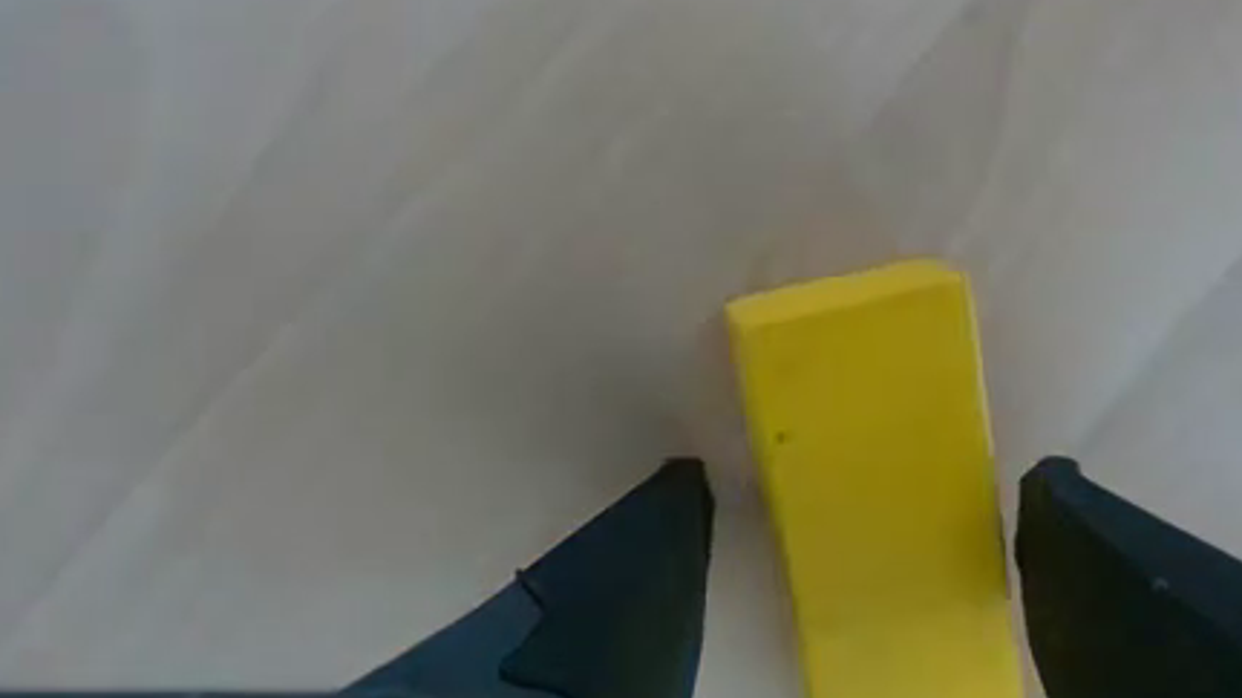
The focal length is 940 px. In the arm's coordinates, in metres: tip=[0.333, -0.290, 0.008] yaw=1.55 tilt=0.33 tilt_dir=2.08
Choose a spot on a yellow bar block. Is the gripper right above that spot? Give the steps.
Yellow bar block: pixel (851, 344)
Where the gripper would land: (845, 507)
Offset right in the image: about -0.003 m
Offset up in the image: about 0.021 m
Image right, in the arm's axes = (cos(yaw), sin(yaw)) = (cos(1.55), sin(1.55)) = (0.021, 1.000)
Image up, in the arm's axes = (-sin(yaw), cos(yaw)) = (-1.000, 0.021)
Move = offset right * image right + offset up * image up = -0.003 * (0.021, 1.000) + 0.021 * (-1.000, 0.021) = (-0.021, -0.003) m
Goal = tip + move = (0.333, -0.290) + (-0.021, -0.003) = (0.312, -0.293) m
Distance to move = sqrt((-0.021)^2 + (-0.003)^2) = 0.021 m
Lined up (within 0.02 m)? 0.021 >= 0.02, so no
